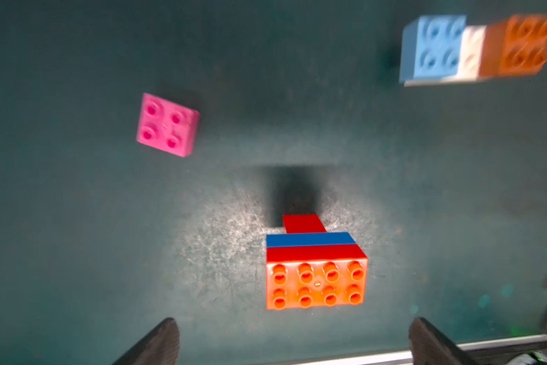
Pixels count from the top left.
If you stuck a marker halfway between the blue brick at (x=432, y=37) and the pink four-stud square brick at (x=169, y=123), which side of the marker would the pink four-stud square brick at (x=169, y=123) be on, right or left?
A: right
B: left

B

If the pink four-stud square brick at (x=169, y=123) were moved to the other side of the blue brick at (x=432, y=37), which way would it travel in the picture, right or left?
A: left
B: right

B

